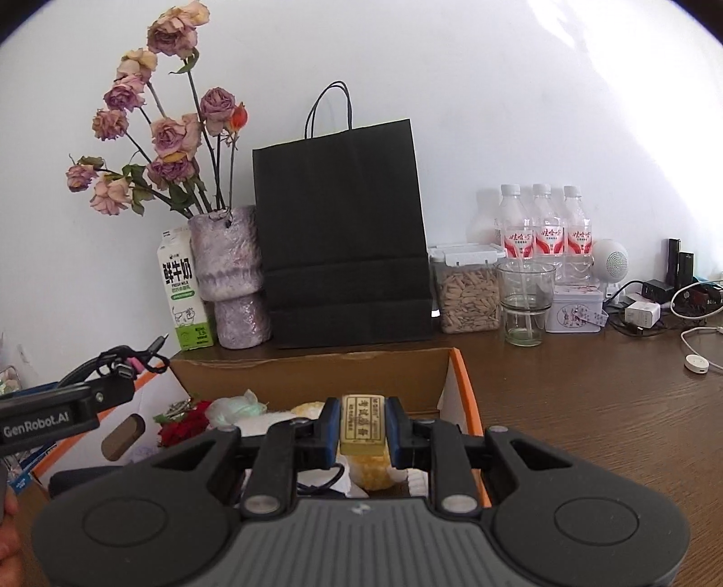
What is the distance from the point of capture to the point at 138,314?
70.3 centimetres

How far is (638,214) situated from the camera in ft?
1.566

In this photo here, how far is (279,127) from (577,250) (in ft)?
1.880

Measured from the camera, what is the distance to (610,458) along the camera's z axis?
210 mm

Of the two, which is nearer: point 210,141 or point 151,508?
point 151,508

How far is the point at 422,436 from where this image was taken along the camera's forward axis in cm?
9.6

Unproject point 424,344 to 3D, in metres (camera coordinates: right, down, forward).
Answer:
(0.092, 0.028, 0.492)

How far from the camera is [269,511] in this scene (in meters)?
0.053

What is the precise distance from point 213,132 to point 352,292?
0.322 m

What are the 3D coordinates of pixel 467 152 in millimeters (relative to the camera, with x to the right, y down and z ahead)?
(180, -299, 503)

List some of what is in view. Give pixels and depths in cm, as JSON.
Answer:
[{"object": "small gold bar-shaped block", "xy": [363, 425], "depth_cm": 11.7}, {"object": "black paper bag", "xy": [344, 235], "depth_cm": 47.8}, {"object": "open cardboard box", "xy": [316, 377], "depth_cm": 32.7}]

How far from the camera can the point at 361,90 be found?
0.485m

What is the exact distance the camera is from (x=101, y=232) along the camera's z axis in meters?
0.642

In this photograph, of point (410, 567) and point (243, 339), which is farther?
point (243, 339)

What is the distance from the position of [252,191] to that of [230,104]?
0.211m

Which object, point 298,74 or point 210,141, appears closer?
point 210,141

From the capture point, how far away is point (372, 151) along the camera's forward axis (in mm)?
430

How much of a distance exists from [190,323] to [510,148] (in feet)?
2.185
